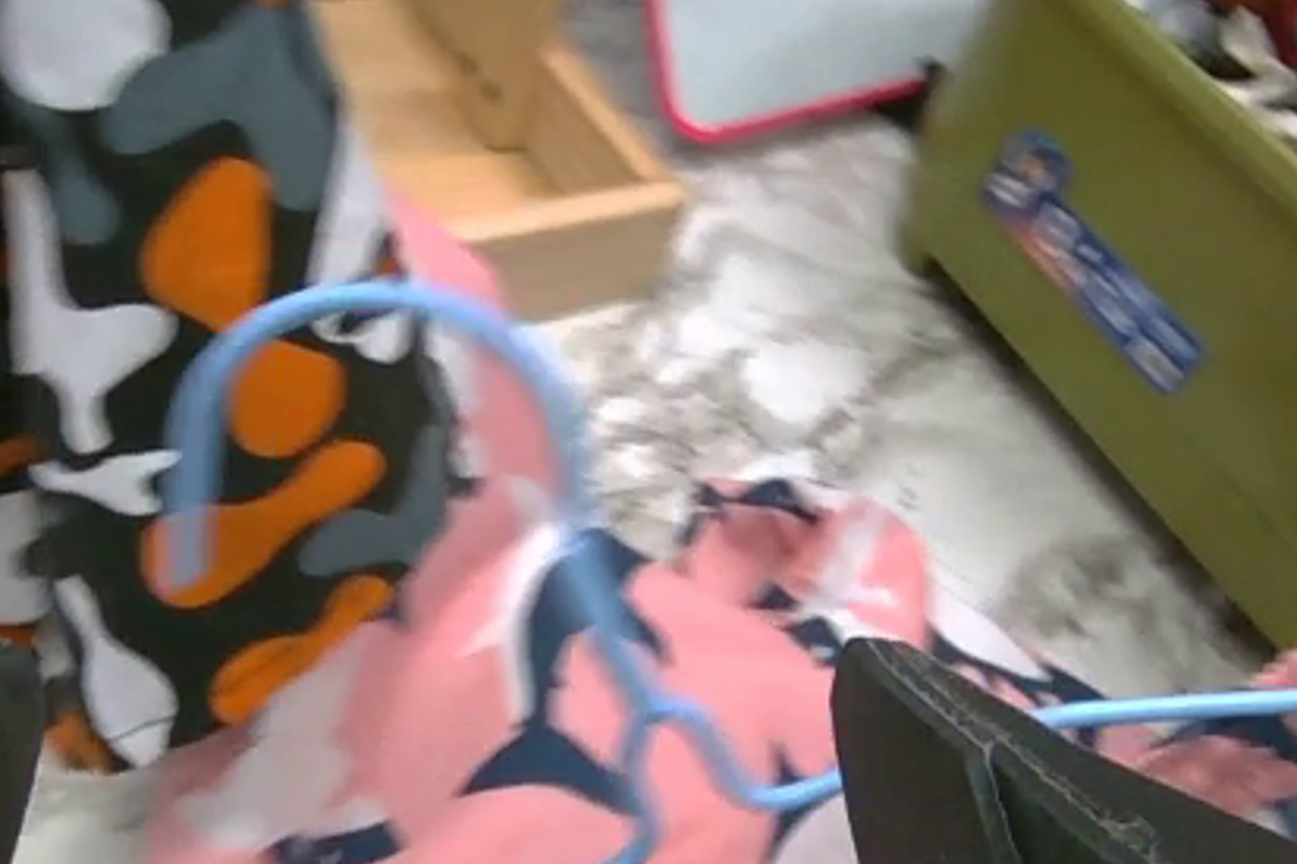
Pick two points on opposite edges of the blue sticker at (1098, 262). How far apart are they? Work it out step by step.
Physical size ~ 11.9 cm
Edge pixels: (1001, 155), (1195, 369)
Apparent size = sqrt((1195 - 1001)**2 + (369 - 155)**2) = 289 px
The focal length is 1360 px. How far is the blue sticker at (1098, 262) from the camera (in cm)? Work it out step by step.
Depth = focal length * physical size / apparent size = 1360 * 11.9 / 289 = 56.0 cm
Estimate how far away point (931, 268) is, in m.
0.645
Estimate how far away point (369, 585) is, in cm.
27.6
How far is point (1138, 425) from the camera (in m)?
0.539
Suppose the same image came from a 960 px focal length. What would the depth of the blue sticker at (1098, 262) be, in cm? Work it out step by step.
Depth = focal length * physical size / apparent size = 960 * 11.9 / 289 = 39.5 cm
